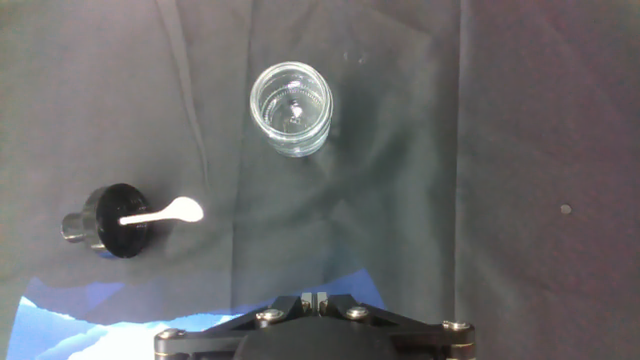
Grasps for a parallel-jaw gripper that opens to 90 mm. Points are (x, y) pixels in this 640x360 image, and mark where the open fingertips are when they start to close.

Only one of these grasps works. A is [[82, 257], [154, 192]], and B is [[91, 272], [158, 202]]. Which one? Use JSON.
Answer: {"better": "A", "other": "slips"}

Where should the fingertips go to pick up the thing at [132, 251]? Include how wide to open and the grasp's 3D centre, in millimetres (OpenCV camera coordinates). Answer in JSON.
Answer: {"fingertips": [[135, 272], [153, 198]], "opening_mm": 65, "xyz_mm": [-155, 51, 393]}

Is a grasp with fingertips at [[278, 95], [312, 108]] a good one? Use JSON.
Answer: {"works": false, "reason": "too_narrow"}

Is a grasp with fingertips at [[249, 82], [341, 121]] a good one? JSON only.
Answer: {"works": true}

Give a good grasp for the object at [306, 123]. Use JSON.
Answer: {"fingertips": [[243, 119], [344, 99]]}

